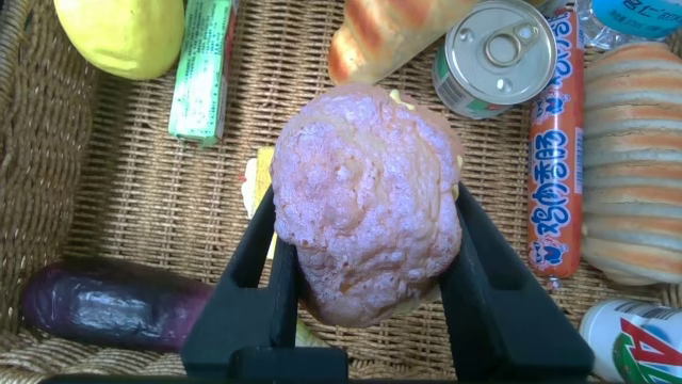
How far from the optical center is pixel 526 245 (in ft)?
0.73

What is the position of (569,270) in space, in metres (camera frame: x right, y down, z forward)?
(0.135, 0.044, 0.200)

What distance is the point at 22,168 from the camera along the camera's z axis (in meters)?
0.18

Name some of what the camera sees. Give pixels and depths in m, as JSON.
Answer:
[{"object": "bread roll", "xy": [367, 203], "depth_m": 0.075}]

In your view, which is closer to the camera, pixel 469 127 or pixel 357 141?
pixel 357 141

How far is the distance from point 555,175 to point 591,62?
0.293 ft

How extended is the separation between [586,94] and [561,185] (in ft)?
0.21

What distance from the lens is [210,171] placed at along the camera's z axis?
22.8 cm

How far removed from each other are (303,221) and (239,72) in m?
0.19

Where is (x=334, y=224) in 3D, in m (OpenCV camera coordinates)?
(-0.001, 0.006, 0.076)

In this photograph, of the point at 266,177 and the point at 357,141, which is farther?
the point at 266,177

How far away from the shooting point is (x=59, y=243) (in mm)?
207

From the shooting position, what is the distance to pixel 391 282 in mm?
83

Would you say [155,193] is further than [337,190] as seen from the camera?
Yes

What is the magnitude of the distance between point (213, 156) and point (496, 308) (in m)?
0.20

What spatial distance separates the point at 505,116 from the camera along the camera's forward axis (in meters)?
0.23

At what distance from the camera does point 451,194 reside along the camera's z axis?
8.4 centimetres

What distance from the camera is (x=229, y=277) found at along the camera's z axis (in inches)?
2.98
